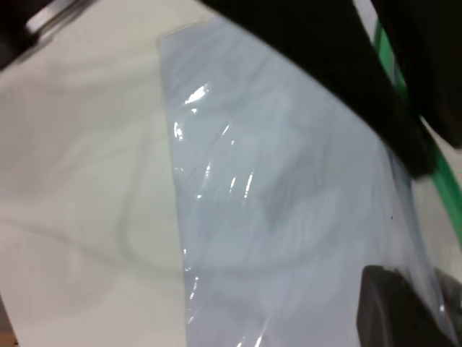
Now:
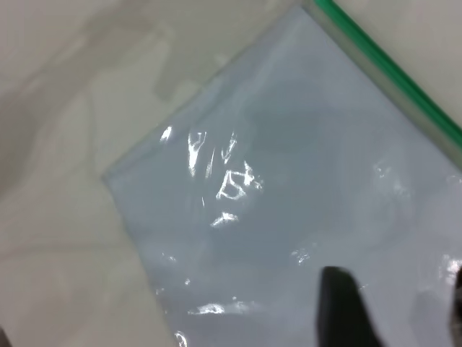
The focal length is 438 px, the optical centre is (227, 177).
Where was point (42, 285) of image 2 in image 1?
[47, 243]
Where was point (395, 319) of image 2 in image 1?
out of view
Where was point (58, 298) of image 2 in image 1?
[63, 261]
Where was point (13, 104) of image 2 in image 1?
[41, 32]
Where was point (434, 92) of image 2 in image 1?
out of view
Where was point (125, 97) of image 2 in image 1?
[177, 52]
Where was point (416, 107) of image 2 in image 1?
out of view
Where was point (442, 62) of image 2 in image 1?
out of view
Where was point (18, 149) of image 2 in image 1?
[40, 84]
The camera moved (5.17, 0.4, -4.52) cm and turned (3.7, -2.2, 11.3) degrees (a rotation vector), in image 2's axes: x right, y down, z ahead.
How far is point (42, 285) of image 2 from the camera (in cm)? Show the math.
In image 1: (47, 243)
Lens distortion: small
Corrected for the turn = (47, 243) rotated by (-3.7, 2.2, -11.3) degrees = (83, 303)
Parallax in x = 83 - 42 = 41 px
Pixels from centre = 83 - 227 = -144 px
Depth = (focal length * move right - pixels from centre * move ahead) / parallax = (438 * 5.17 - (-144) * (-4.52)) / 41 = (2264.46 - 650.88) / 41 = 1613.58 / 41 = 39.4 cm
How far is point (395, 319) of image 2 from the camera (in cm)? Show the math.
In image 1: out of view, so can't triangulate
Depth by eye ~ 25.4 cm
